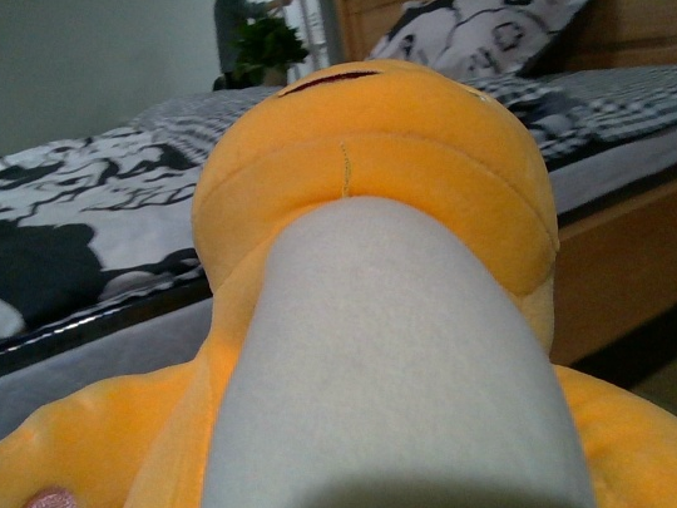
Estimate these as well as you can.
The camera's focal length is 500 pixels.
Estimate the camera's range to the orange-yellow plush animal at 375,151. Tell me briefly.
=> Roughly 4.0 inches from the viewpoint.
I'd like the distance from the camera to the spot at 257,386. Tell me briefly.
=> 3.1 inches, roughly.
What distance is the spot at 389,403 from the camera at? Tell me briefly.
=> Around 2.7 inches.
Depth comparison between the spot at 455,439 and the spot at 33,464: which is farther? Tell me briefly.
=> The spot at 33,464 is farther.
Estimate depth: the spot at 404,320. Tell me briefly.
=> It's about 3.1 inches away.
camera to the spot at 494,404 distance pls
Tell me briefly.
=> Somewhere near 2.8 inches.
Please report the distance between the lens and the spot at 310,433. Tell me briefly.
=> Approximately 2.7 inches.
